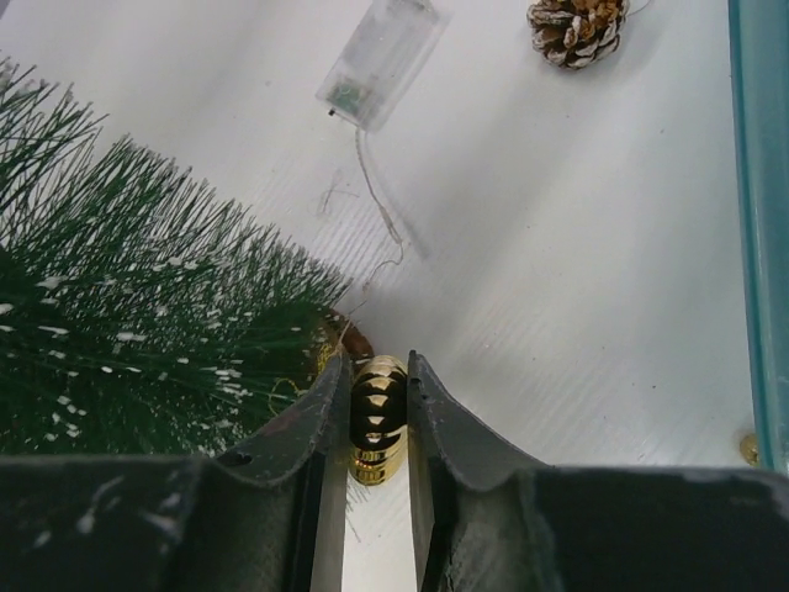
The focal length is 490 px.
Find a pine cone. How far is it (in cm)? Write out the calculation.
Position in the image: (576, 31)
Opposite edges: (533, 34), (619, 34)
Span in the image = 619 - 533 = 86 px
Physical span: about 3.8 cm
Depth = focal length * physical span / span in the image = 490 * 3.8 / 86 = 21.7 cm
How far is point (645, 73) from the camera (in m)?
0.23
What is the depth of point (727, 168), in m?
0.22
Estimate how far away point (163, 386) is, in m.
0.14
